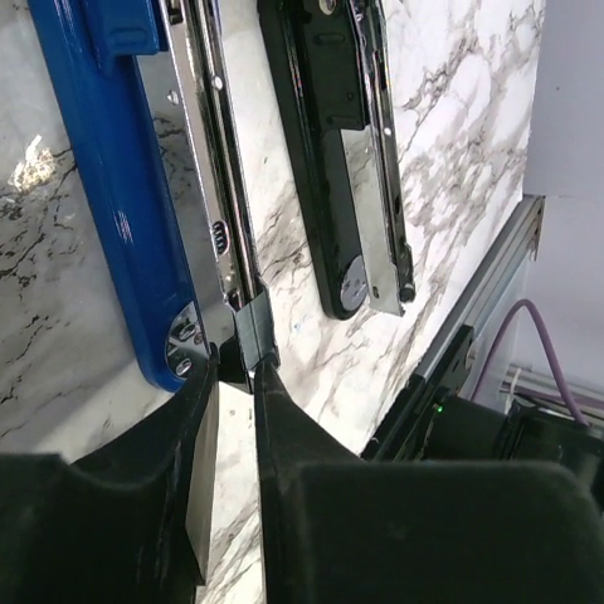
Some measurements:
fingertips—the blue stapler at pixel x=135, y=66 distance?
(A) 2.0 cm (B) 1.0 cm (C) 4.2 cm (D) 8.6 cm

D

